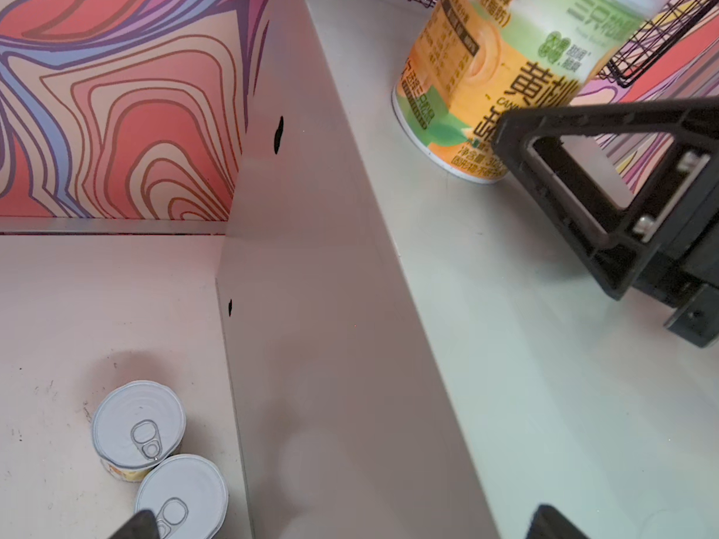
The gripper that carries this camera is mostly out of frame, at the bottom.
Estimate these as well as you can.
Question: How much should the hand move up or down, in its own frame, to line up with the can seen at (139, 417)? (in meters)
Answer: Shift 0.152 m down.

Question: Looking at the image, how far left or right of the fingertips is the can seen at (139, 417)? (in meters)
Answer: Roughly 0.178 m to the left.

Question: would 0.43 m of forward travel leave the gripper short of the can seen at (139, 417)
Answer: no

